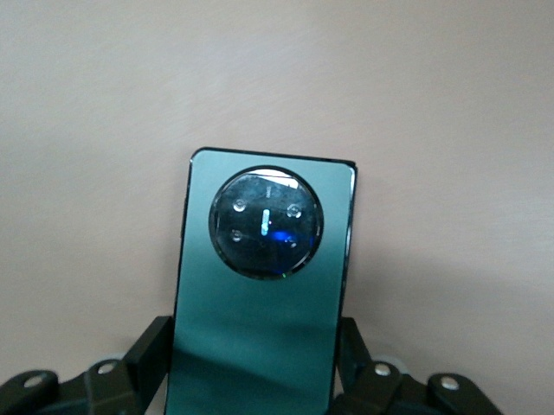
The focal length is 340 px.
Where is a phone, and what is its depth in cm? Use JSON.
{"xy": [268, 216], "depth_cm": 13.4}
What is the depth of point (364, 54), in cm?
15.4
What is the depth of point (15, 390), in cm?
9.7
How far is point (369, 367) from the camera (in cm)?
11.1
